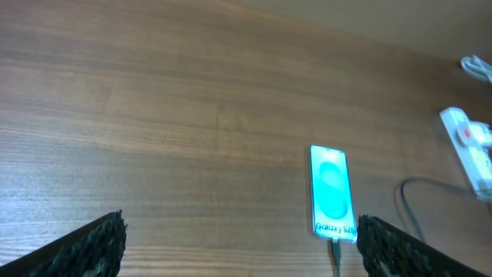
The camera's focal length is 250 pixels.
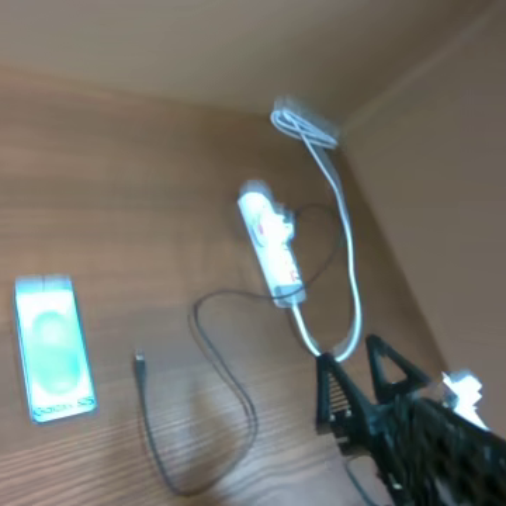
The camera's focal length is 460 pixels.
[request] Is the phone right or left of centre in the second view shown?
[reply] left
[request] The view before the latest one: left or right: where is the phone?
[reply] right
